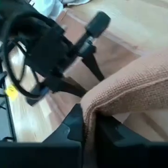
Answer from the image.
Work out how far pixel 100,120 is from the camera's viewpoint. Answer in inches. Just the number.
3.1
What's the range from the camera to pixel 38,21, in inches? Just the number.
7.8
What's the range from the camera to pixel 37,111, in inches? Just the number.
13.6
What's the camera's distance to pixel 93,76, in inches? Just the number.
11.5
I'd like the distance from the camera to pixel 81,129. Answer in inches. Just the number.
2.6
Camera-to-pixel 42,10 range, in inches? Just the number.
17.2
